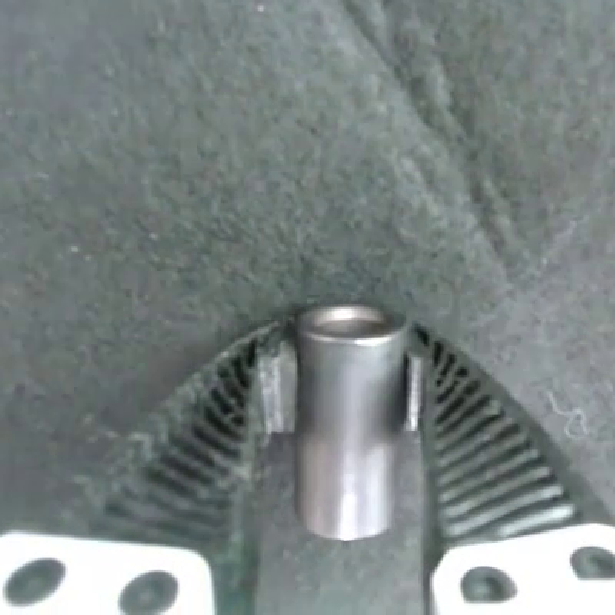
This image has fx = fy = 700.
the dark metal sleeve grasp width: 20 millimetres
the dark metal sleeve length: 41 millimetres
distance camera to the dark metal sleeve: 118 millimetres
